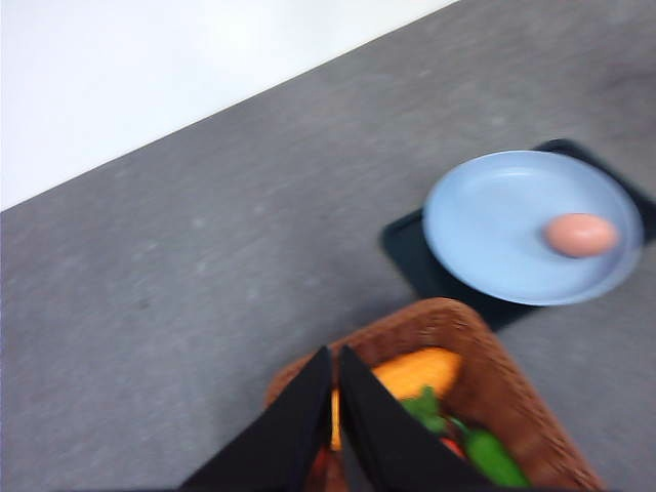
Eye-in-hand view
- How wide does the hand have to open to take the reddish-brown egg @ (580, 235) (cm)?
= 4.4
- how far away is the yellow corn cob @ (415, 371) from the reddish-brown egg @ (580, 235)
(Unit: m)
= 0.222
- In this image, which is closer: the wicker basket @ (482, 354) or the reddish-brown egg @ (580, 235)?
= wicker basket
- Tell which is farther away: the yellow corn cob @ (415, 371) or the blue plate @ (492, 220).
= blue plate
